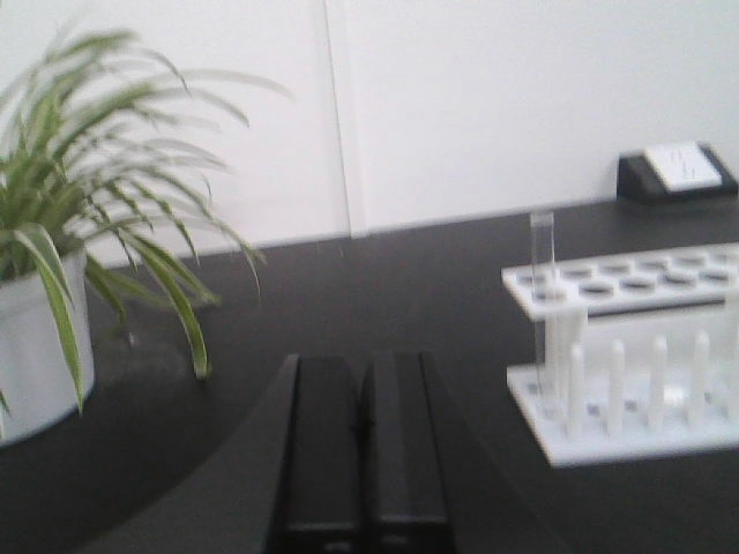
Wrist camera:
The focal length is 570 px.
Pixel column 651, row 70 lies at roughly 0.88 metres from the camera.
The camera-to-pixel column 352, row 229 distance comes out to 0.89 metres.
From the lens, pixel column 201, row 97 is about 0.80 metres away.
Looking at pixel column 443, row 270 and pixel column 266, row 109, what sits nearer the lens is pixel column 443, row 270.
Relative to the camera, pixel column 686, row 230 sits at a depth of 0.77 metres.
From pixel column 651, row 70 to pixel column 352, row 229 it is 0.52 metres.
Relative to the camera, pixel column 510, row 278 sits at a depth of 0.43 metres.
